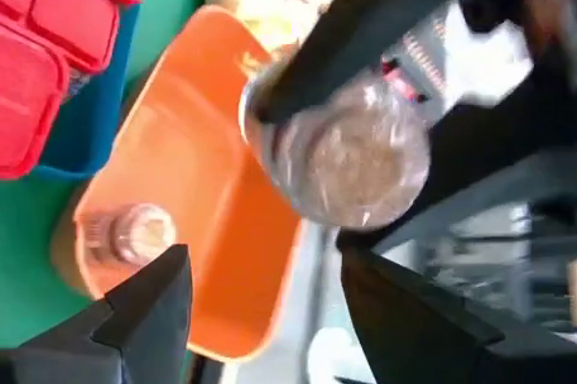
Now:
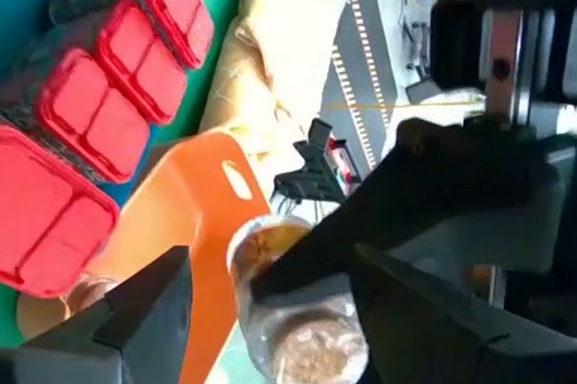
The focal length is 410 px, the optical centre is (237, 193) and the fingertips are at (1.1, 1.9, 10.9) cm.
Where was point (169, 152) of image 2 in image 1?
[163, 56]
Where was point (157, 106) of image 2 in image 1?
out of view
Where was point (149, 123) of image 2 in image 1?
[114, 2]
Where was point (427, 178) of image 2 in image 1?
out of view
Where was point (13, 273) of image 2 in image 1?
out of view
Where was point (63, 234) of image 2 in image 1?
out of view
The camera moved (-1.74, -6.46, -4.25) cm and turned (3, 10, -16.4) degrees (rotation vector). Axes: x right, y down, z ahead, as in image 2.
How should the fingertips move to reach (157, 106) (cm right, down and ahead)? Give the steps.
In image 1: out of view, so can't triangulate
Depth ~ 24.4 cm
Right of the camera = (x - centre x) * depth / focal length = (157 - 237) * 24.4 / 410 = -4.8 cm
Down from the camera = (y - centre y) * depth / focal length = (106 - 193) * 24.4 / 410 = -5.2 cm
From the fingertips = (right, down, depth) - fingertips = (-4.8, -5.2, 24.4) - (1.1, 1.9, 10.9) = (-5.9, -7.1, 13.5) cm
Would closing now pinch that exact spot? no
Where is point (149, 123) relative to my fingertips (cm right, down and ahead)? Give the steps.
In image 1: (114, 2)
Lens distortion: small
Corrected for the turn = (114, 2) rotated by (-3, -10, 16.4) degrees = (96, -21)
Disparity in y = -21 - 123 = -144 px
Pixels from centre = -21 - 193 = -214 px
Depth = (focal length * move down - pixels from centre * move ahead) / disparity = (410 * (-6.46) - (-214) * (-4.25)) / (-144) = (-2648.6 - 909.5) / (-144) = -3558.1 / (-144) = 24.7 cm
Right of the camera = (x - centre x) * depth / focal length = (149 - 237) * 24.7 / 410 = -5.3 cm
Down from the camera = (y - centre y) * depth / focal length = (123 - 193) * 24.7 / 410 = -4.2 cm
From the fingertips = (right, down, depth) - fingertips = (-5.3, -4.2, 24.7) - (1.1, 1.9, 10.9) = (-6.4, -6.1, 13.8) cm
Would closing now pinch that exact spot? no
